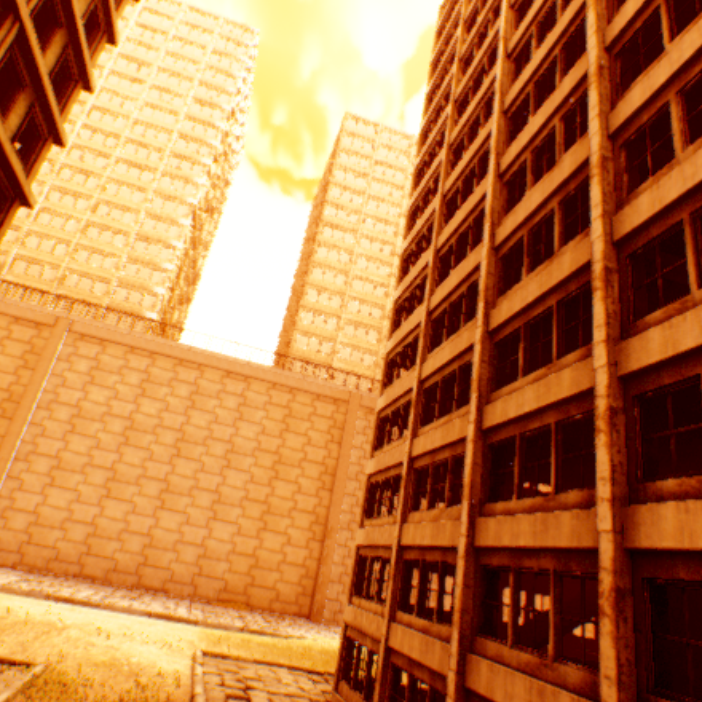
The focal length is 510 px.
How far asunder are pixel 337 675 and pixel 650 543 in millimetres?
16338

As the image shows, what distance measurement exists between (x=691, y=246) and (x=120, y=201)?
5831 cm

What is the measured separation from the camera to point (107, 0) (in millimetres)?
20244

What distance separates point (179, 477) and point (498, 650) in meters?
33.0

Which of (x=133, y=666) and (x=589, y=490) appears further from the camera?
(x=133, y=666)

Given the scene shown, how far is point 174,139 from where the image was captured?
2382 inches

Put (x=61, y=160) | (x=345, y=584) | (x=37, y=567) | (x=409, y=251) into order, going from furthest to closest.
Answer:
(x=61, y=160)
(x=345, y=584)
(x=37, y=567)
(x=409, y=251)

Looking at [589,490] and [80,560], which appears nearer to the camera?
[589,490]

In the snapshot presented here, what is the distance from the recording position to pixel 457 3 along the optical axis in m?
31.6

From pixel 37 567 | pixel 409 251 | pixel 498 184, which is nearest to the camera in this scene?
pixel 498 184

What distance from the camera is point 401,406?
21509 millimetres

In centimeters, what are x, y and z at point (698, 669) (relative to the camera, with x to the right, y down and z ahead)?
(899, 825, 1358)

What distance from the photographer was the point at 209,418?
41593 millimetres

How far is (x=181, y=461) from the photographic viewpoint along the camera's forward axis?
3987 cm

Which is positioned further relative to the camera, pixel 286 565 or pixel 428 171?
pixel 286 565

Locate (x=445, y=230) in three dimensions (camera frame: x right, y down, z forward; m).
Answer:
(3.96, -5.08, 21.54)

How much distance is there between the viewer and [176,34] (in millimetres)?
65873

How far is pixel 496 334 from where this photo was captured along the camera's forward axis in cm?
1495

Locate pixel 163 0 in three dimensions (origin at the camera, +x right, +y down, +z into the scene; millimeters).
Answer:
(-25219, -47046, 67454)

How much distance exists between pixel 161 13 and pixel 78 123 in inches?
848

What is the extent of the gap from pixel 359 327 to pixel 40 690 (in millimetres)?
46250

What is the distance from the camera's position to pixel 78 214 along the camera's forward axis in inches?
2122

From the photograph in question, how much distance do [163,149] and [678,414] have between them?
61.8m
